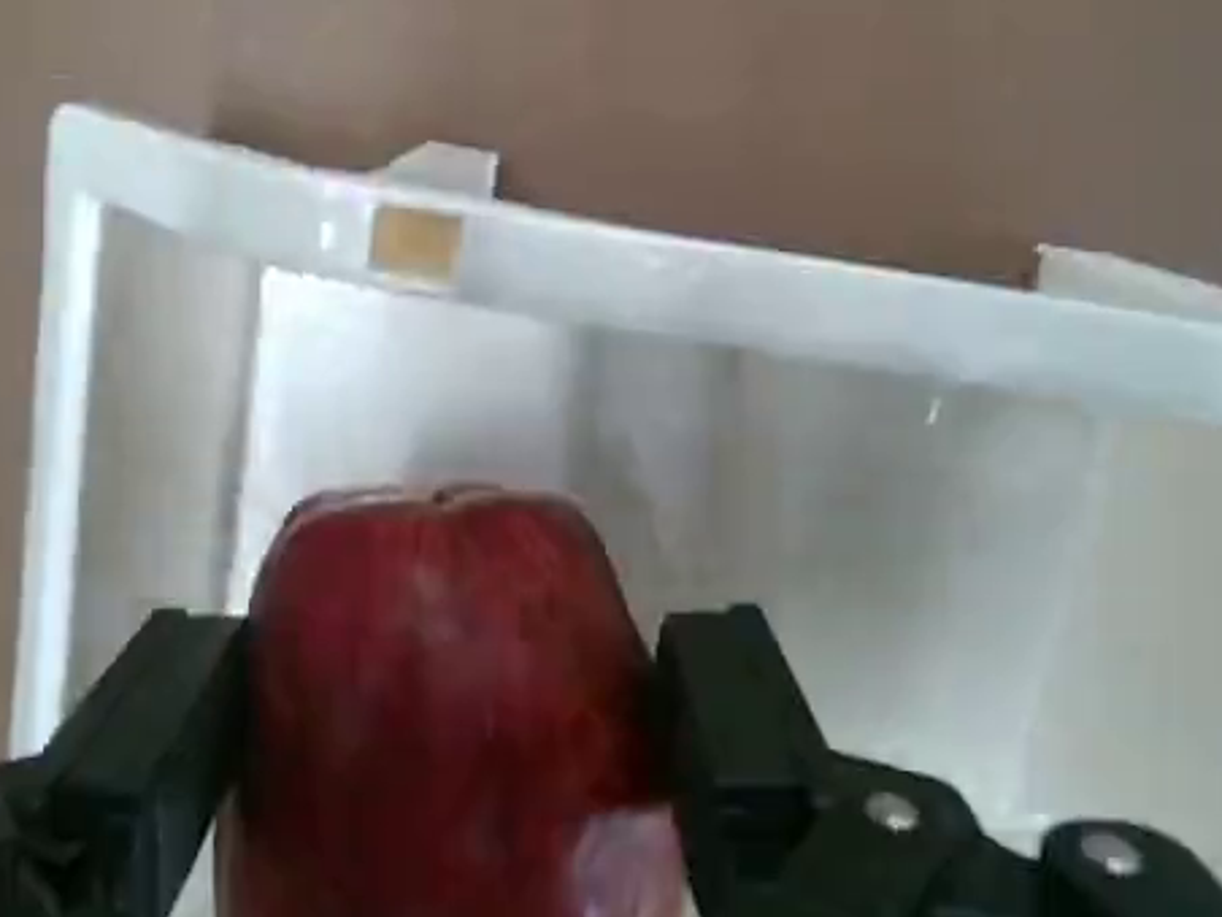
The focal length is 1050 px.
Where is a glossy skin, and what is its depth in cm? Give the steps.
Position in the image: (450, 788)
Edges: (255, 715), (644, 715)
Apparent span = 644 − 255 = 389 px
Physical span ≈ 4.8 cm
Distance from the camera = focal length × physical span / apparent span = 1050 × 4.8 / 389 = 13.0 cm
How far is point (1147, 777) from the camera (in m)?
0.223
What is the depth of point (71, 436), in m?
0.171
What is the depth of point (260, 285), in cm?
23.0
